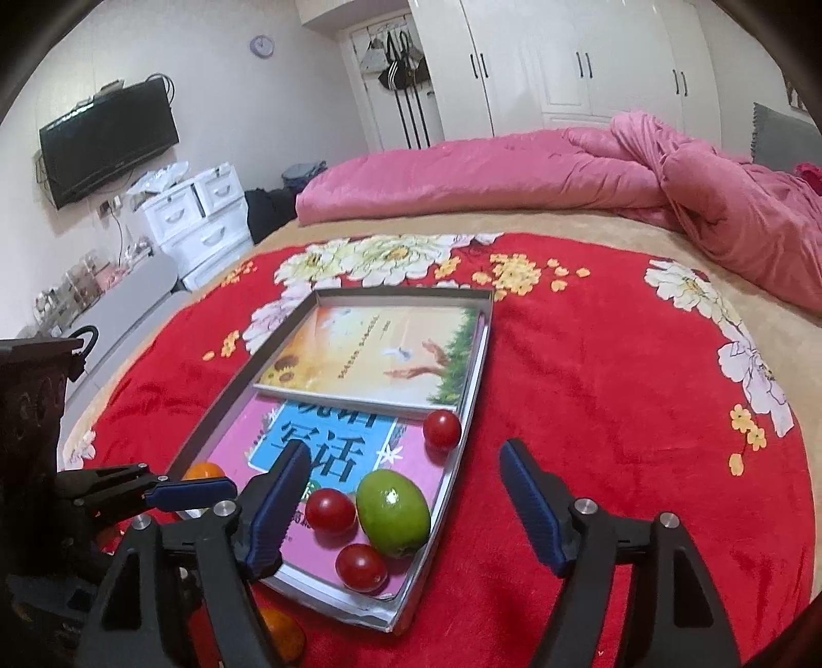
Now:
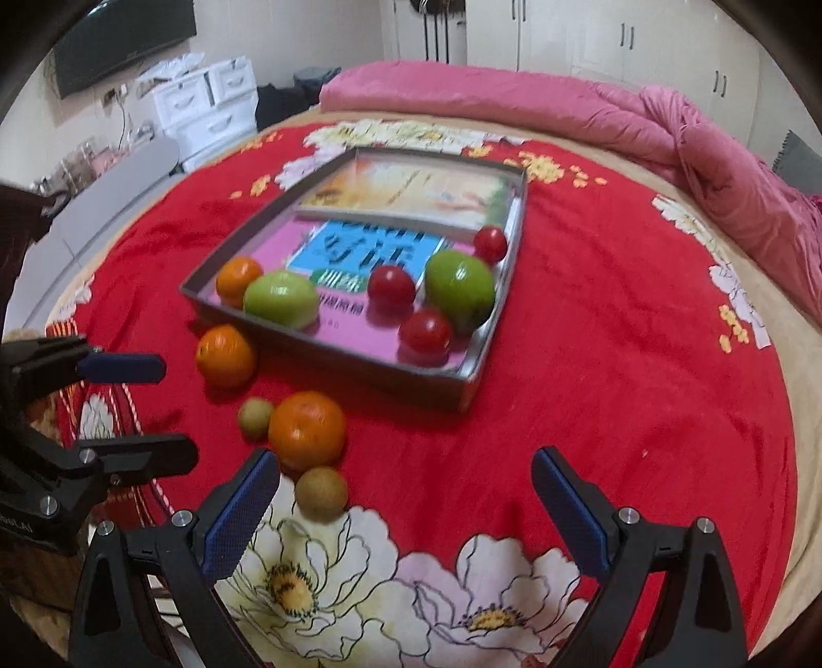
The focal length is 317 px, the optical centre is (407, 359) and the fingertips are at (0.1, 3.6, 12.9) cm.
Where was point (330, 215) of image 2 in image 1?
[286, 396]
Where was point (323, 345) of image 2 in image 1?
[267, 583]
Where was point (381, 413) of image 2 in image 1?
[332, 627]
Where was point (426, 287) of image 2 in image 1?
[360, 515]
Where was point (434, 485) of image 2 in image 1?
out of view
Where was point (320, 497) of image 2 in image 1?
out of view
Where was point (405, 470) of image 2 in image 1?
out of view
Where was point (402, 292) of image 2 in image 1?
[338, 518]
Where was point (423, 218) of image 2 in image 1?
[374, 399]
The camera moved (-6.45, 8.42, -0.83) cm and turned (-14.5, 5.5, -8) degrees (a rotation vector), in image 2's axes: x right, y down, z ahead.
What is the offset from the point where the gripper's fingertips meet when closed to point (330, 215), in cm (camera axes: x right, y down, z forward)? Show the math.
In image 1: (286, 396)
Lens distortion: small
Corrected for the turn = (286, 396) rotated by (14.5, -5.5, 8) degrees = (250, 295)
Parallax in x = 250 - 330 = -80 px
Pixels from centre = 250 - 407 = -157 px
Depth = (focal length * move right - pixels from centre * move ahead) / parallax = (317 * (-6.45) - (-157) * (-0.83)) / (-80) = (-2044.65 - 130.31) / (-80) = -2174.96 / (-80) = 27.2 cm
Right of the camera ≈ -7.3 cm
Down from the camera ≈ -13.8 cm
From the fingertips = (right, down, depth) - fingertips = (-7.3, -13.8, 27.2) - (0.1, 3.6, 12.9) = (-7.4, -17.4, 14.3) cm
If I closed now, would that point be between the fingertips? no
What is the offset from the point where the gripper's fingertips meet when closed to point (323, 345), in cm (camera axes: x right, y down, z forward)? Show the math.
In image 1: (267, 583)
Lens distortion: too large to triangulate
Depth ≈ 15.6 cm
Right of the camera = (x - centre x) * depth / focal length = (323 - 407) * 15.6 / 317 = -4.1 cm
Down from the camera = (y - centre y) * depth / focal length = (345 - 359) * 15.6 / 317 = -0.7 cm
From the fingertips = (right, down, depth) - fingertips = (-4.1, -0.7, 15.6) - (0.1, 3.6, 12.9) = (-4.2, -4.3, 2.7) cm
If I closed now, would that point be between the fingertips? no
